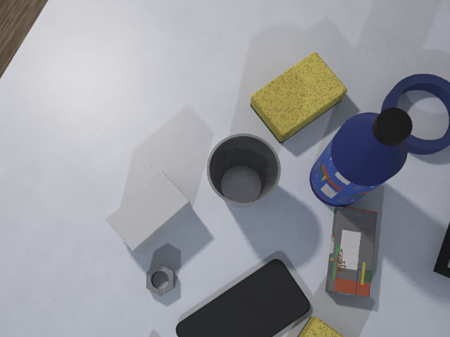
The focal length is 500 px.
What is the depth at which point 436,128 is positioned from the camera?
65.2 centimetres

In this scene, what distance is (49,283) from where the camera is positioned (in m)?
0.606

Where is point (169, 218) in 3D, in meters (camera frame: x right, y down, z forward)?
(-0.062, 0.057, 0.568)

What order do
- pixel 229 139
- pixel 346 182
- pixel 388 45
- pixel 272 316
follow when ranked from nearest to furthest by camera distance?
pixel 346 182 → pixel 229 139 → pixel 272 316 → pixel 388 45

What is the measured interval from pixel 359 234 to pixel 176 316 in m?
0.238

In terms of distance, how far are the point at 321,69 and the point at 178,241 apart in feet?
0.918

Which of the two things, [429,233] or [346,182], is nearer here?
[346,182]

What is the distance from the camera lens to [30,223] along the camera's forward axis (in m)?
0.623

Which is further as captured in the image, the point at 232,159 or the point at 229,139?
the point at 232,159

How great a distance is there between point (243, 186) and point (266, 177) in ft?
0.129

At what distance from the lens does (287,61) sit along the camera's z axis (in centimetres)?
67.3

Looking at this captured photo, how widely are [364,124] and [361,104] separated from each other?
0.214 m

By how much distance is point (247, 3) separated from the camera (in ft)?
2.274

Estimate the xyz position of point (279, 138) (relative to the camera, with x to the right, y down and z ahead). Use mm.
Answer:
(69, -38, 633)

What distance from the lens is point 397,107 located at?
2.160 feet

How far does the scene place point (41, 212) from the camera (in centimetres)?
62.6

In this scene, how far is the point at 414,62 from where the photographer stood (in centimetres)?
67.3
